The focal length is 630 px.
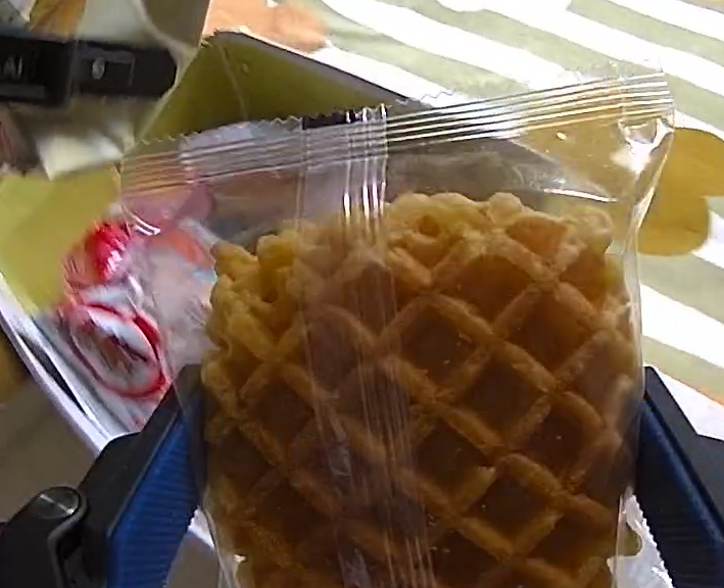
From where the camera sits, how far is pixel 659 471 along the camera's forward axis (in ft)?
0.301

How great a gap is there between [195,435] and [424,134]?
0.071 meters

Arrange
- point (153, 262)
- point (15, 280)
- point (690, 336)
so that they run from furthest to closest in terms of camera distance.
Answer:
1. point (690, 336)
2. point (15, 280)
3. point (153, 262)

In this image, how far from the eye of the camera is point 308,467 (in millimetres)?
102

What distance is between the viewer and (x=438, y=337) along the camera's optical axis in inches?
3.92

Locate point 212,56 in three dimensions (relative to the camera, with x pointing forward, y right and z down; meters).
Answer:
(0.446, -0.117, -0.178)

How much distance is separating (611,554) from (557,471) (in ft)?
0.068

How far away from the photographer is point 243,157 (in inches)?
4.79

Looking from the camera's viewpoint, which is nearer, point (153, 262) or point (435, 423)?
point (435, 423)

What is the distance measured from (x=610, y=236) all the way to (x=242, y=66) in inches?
15.40

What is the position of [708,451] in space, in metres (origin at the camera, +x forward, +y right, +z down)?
(0.087, 0.054, 0.027)

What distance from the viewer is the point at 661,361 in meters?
0.536

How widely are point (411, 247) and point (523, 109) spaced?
4.0 cm

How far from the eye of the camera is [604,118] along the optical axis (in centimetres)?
11.5

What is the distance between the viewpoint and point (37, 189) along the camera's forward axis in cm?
38.6

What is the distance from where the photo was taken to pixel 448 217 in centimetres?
10.4

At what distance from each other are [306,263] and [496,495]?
5.0 cm

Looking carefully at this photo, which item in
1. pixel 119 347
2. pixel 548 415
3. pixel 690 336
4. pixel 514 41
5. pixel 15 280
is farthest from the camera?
pixel 514 41

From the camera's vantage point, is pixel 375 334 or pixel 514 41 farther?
pixel 514 41

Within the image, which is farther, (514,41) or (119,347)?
(514,41)

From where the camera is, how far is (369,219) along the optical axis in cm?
10.8

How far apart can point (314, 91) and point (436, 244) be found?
12.69 inches

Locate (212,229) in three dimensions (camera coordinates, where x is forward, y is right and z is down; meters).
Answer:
(0.123, -0.030, -0.012)
